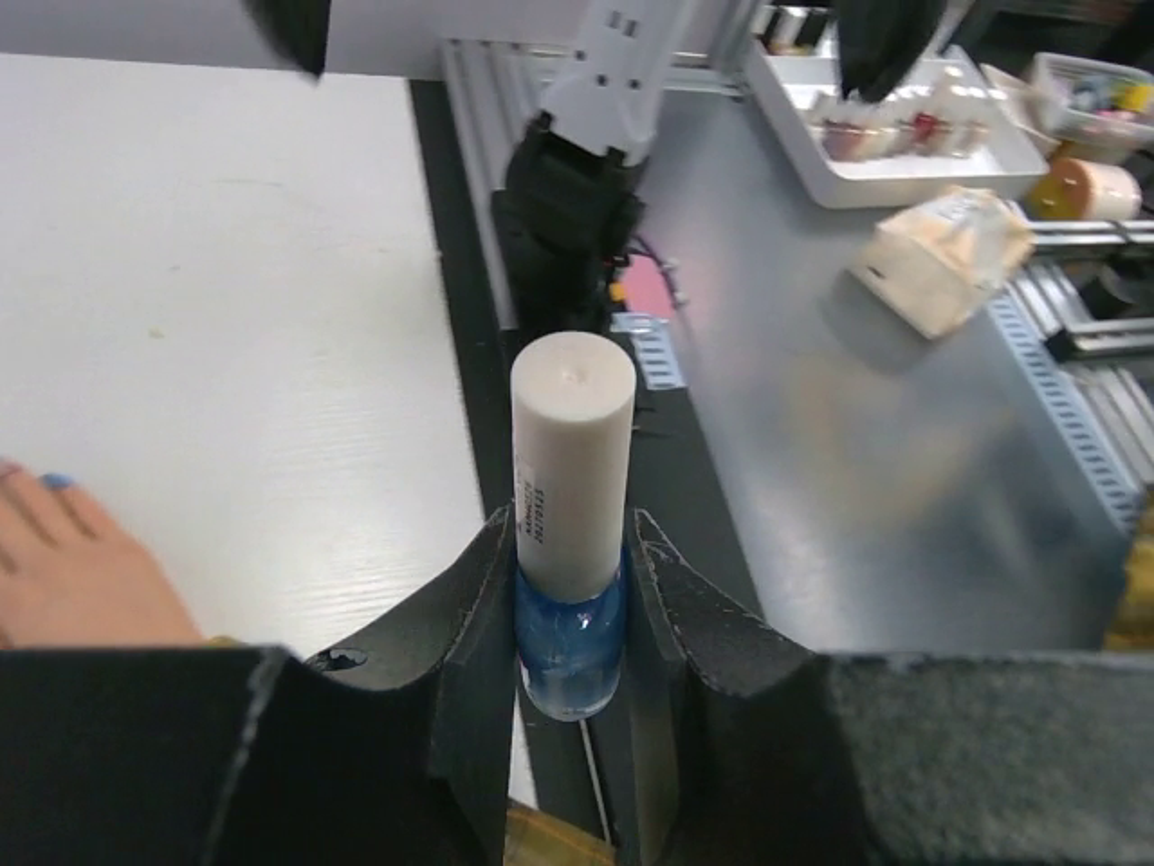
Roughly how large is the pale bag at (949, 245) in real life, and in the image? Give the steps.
True span ≈ 12.9 cm
Edge pixels: (893, 307), (995, 195)
Span in pixels = √((995 - 893)² + (307 - 195)²) = 151 px
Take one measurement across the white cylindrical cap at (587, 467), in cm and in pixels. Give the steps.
True span ≈ 1.4 cm
Edge pixels: (516, 467), (626, 467)
Span in pixels = 626 - 516 = 110 px
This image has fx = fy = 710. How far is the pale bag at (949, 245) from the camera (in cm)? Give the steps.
Distance = focal length · true span / span in pixels = 710 · 12.9 / 151 = 60.7 cm
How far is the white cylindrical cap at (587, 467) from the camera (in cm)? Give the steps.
Distance = focal length · true span / span in pixels = 710 · 1.4 / 110 = 9.0 cm
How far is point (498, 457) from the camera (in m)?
0.473
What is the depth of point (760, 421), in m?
0.532
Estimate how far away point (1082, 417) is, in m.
0.613
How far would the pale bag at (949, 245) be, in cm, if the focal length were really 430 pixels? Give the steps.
Distance = focal length · true span / span in pixels = 430 · 12.9 / 151 = 36.7 cm
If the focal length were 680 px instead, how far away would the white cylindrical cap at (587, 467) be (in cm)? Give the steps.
Distance = focal length · true span / span in pixels = 680 · 1.4 / 110 = 8.7 cm
